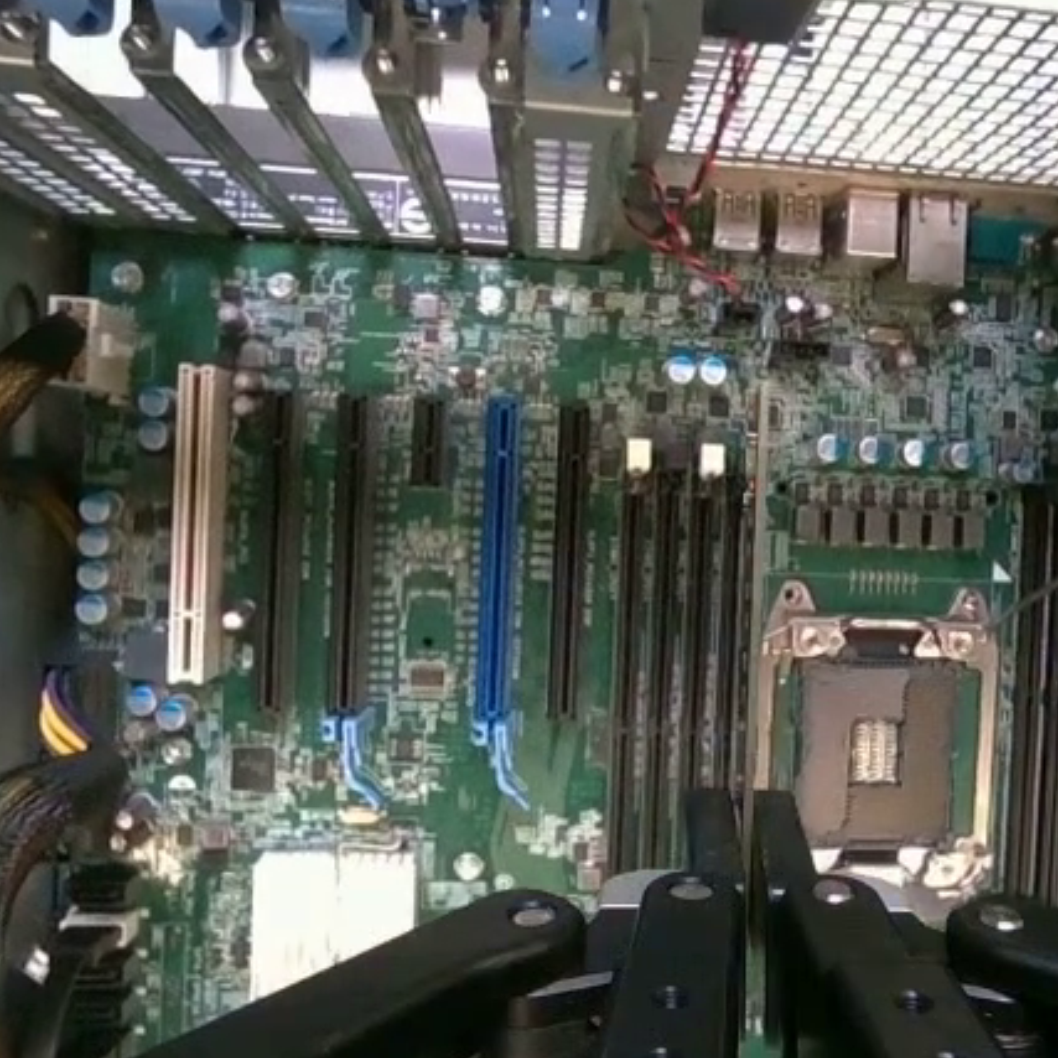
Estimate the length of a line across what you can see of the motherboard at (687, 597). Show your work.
Physical size ≈ 27.5 cm
Edge pixels: (79, 644), (1018, 572)
Size in pixels = √((1018 − 79)² + (644 − 572)²) = 942 px
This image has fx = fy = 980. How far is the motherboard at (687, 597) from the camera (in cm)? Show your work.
Distance from the camera = focal length × physical size / size in pixels = 980 × 27.5 / 942 = 28.6 cm
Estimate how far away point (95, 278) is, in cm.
26.8
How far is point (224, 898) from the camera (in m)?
0.276
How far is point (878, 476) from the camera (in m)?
0.297
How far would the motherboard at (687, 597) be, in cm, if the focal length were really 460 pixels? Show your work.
Distance from the camera = focal length × physical size / size in pixels = 460 × 27.5 / 942 = 13.4 cm
